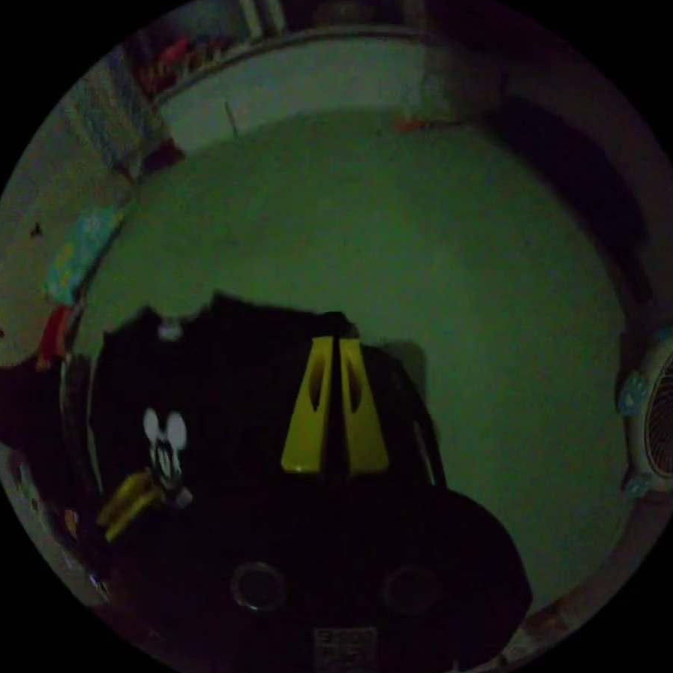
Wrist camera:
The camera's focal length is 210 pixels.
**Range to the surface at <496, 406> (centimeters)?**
~25.1 cm.

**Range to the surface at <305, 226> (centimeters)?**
~44.8 cm.

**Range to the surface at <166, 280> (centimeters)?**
~49.2 cm.

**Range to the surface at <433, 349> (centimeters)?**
~30.0 cm.

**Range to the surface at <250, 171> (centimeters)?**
~64.9 cm.

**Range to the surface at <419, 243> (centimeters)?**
~38.4 cm.

